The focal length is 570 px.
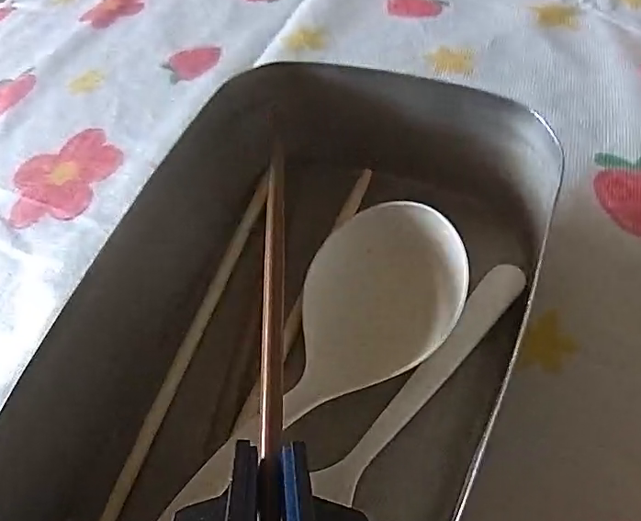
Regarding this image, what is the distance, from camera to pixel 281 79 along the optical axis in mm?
202

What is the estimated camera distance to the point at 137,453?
17.7 cm

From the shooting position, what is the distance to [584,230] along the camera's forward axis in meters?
0.205

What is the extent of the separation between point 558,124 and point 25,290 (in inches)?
9.94

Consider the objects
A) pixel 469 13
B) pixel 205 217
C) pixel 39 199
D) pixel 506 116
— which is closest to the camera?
pixel 506 116

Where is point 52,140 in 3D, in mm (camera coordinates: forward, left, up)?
(290, 149, 71)

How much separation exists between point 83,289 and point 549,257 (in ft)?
0.531

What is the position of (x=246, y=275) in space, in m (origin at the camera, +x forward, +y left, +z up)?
(0.212, 0.028, -0.005)

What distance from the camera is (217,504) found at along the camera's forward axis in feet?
0.316

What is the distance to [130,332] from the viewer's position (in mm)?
178

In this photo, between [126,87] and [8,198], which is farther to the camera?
[126,87]

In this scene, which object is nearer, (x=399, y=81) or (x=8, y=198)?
(x=399, y=81)

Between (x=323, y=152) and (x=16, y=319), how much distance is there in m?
0.150

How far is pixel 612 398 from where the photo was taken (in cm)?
16.6

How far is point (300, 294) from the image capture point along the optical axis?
20.4 centimetres

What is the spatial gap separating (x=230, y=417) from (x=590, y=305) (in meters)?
0.133

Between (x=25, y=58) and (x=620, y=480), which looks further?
(x=25, y=58)

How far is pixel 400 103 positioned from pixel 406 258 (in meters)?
0.058

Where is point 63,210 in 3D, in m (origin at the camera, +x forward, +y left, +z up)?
(0.253, 0.123, 0.026)

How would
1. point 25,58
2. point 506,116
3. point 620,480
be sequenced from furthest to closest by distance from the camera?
point 25,58 → point 506,116 → point 620,480

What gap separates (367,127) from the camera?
8.25 inches

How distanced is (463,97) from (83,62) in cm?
26.5

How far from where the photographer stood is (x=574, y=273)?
0.195m
